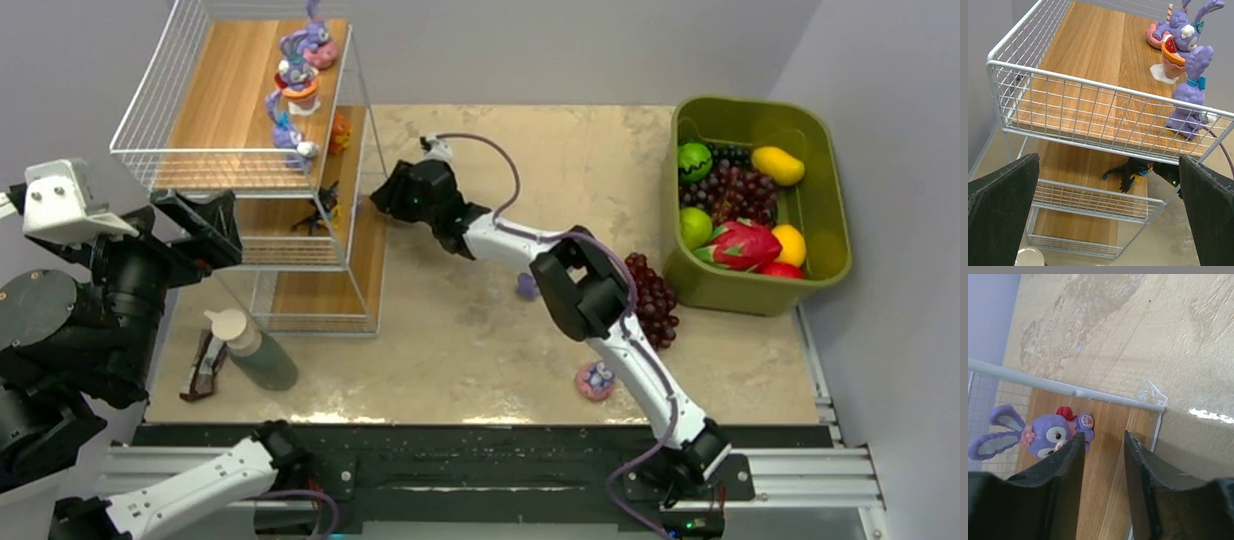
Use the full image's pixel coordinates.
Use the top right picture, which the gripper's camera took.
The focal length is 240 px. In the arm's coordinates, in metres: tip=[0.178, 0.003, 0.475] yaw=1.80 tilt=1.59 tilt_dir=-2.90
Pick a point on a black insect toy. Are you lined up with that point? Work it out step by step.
Black insect toy: pixel (1128, 172)
Going straight down, the gripper lands at: (1094, 197)
Offset right in the image ≈ 0.066 m
Offset up in the image ≈ 0.109 m
Image right, in the arm's axes = (cos(yaw), sin(yaw)) = (cos(1.80), sin(1.80)) = (-0.227, 0.974)
Image up, in the arm's axes = (-sin(yaw), cos(yaw)) = (-0.974, -0.227)
Move = offset right × image right + offset up × image up = 0.066 × (-0.227, 0.974) + 0.109 × (-0.974, -0.227) = (-0.121, 0.040) m
Goal = tip + move = (0.178, 0.003) + (-0.121, 0.040) = (0.057, 0.043) m
Length of the move = √((-0.121)² + 0.040²) = 0.127 m
Lined up (within 0.02 m)? 0.127 ≥ 0.02, so no
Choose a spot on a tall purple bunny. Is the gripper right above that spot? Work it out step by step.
Tall purple bunny: pixel (1189, 91)
Going straight down, the gripper lands at: (1094, 197)
Offset right in the image ≈ 0.075 m
Offset up in the image ≈ 0.089 m
Image right, in the arm's axes = (cos(yaw), sin(yaw)) = (cos(1.80), sin(1.80)) = (-0.227, 0.974)
Image up, in the arm's axes = (-sin(yaw), cos(yaw)) = (-0.974, -0.227)
Move = offset right × image right + offset up × image up = 0.075 × (-0.227, 0.974) + 0.089 × (-0.974, -0.227) = (-0.104, 0.053) m
Goal = tip + move = (0.178, 0.003) + (-0.104, 0.053) = (0.074, 0.056) m
Length of the move = √((-0.104)² + 0.053²) = 0.117 m
Lined up (within 0.02 m)? 0.117 ≥ 0.02, so no
